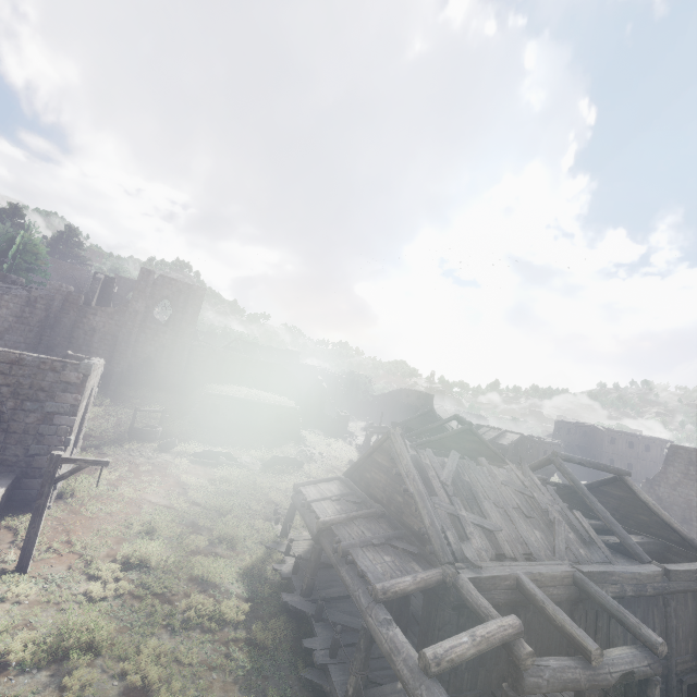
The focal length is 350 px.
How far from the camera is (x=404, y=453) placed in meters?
13.4

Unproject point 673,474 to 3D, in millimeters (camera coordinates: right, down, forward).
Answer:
(29646, 11471, 31781)

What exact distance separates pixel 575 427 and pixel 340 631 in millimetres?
48738

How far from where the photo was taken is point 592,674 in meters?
8.09

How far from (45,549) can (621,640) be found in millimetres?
19132

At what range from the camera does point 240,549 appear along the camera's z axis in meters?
14.9

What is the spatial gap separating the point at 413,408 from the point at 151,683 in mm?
71828

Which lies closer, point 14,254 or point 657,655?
point 657,655

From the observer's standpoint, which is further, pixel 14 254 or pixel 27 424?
pixel 14 254

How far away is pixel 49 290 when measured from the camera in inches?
1157

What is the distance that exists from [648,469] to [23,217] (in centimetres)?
10854

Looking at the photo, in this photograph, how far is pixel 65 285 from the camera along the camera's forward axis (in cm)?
2983

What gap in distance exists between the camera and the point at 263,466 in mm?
24438

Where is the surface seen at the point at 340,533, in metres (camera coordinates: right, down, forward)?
(-0.29, 6.56, 12.38)

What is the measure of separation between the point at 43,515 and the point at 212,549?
21.0 ft

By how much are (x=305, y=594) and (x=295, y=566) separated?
1.55 metres

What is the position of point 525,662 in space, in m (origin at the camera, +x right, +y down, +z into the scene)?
(3.81, 6.77, 7.51)

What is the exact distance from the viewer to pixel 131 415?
26328 millimetres

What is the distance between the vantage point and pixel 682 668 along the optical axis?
12.5 meters

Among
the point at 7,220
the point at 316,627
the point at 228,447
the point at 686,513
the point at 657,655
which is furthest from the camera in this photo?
the point at 7,220

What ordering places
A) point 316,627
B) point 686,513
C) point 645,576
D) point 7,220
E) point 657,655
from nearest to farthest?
point 657,655 < point 316,627 < point 645,576 < point 686,513 < point 7,220

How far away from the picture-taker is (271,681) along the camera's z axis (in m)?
9.37

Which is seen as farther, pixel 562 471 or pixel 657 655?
pixel 562 471
